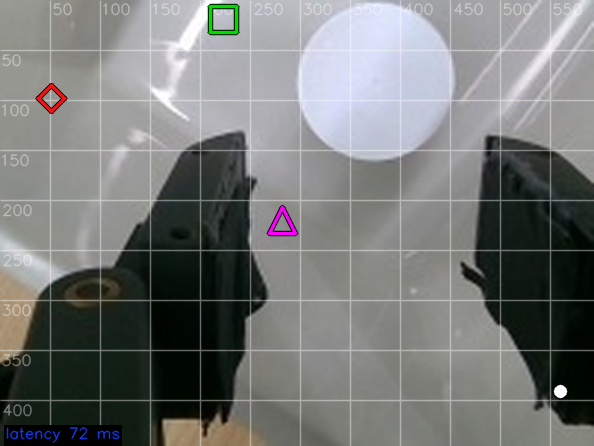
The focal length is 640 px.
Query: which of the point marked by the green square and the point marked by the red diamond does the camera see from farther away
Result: point marked by the green square
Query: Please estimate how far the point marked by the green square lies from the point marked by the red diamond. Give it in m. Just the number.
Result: 0.066
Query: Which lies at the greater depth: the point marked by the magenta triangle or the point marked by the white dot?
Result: point marked by the magenta triangle
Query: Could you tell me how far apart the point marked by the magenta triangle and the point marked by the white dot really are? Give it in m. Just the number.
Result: 0.145
